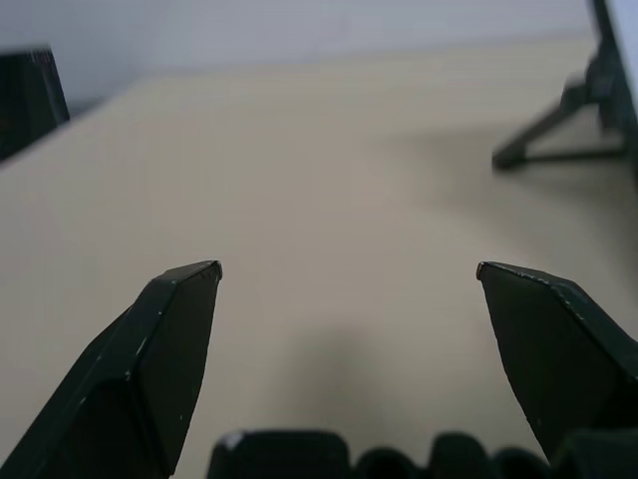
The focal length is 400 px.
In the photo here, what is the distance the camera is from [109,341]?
0.204 ft

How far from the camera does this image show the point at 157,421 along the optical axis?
0.209 feet

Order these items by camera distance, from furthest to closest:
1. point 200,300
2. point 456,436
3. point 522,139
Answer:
1. point 522,139
2. point 200,300
3. point 456,436

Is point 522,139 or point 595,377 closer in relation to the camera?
point 595,377

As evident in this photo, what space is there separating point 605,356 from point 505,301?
30 millimetres

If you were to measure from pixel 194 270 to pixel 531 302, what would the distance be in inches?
2.80

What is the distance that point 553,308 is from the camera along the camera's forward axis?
0.073m

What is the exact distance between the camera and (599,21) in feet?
0.581

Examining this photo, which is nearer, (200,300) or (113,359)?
(113,359)

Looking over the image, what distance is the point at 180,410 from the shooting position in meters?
0.073

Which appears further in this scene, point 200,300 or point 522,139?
point 522,139

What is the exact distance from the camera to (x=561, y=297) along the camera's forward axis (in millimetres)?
72

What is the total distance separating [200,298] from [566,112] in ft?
0.691

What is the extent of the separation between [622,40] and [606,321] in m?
0.168

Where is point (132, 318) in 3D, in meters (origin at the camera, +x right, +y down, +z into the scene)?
(-0.031, 0.013, 0.066)

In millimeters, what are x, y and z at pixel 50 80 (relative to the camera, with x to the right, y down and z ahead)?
(-375, -226, 544)

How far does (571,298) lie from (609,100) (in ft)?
0.528

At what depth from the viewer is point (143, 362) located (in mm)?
60

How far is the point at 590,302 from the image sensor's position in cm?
7.0

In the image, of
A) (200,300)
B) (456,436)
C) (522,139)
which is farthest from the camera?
(522,139)

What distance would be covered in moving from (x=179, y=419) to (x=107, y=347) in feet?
0.069

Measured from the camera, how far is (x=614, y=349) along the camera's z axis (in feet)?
0.201

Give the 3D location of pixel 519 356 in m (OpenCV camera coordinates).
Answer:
(0.043, 0.025, 0.083)
